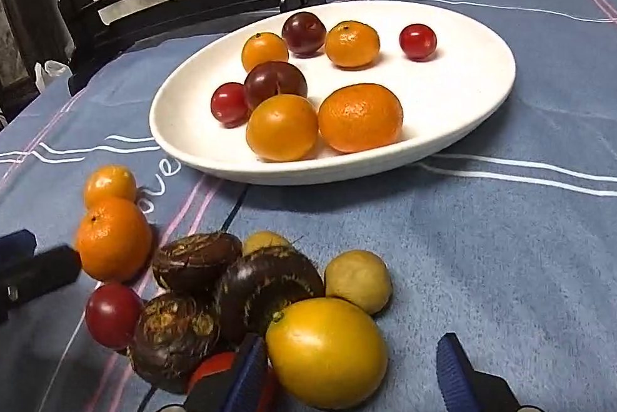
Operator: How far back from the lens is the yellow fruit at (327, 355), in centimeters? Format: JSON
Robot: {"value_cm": 11.1}
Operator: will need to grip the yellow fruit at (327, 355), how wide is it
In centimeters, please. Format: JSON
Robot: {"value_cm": 3.6}
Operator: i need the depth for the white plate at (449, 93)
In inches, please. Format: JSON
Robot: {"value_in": 9.6}
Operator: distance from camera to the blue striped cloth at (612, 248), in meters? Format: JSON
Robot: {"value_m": 0.155}
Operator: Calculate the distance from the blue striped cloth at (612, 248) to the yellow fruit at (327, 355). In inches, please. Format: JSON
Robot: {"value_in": 5.6}
